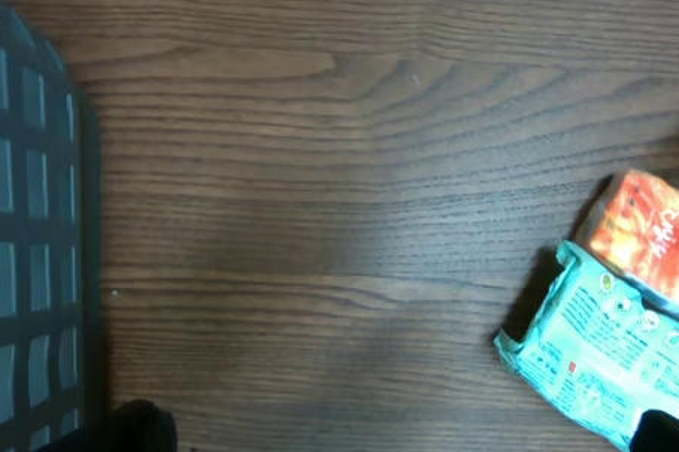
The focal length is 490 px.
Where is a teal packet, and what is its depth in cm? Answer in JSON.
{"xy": [611, 360], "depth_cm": 25.0}
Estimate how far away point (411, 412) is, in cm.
26.8
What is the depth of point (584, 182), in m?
0.27
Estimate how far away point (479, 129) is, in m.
0.27
